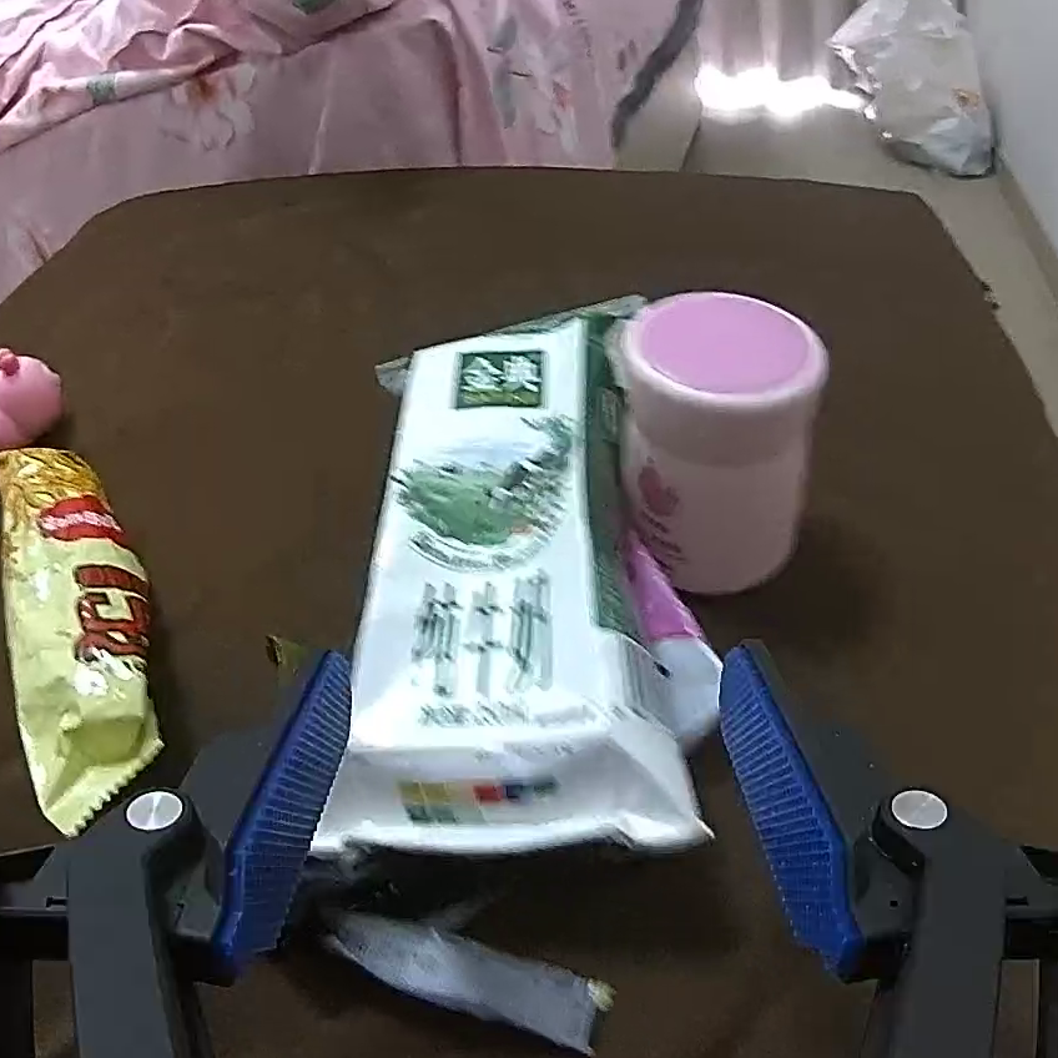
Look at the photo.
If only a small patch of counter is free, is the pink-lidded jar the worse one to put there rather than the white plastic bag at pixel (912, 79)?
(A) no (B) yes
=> A
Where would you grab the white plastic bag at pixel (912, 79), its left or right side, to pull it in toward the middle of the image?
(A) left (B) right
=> A
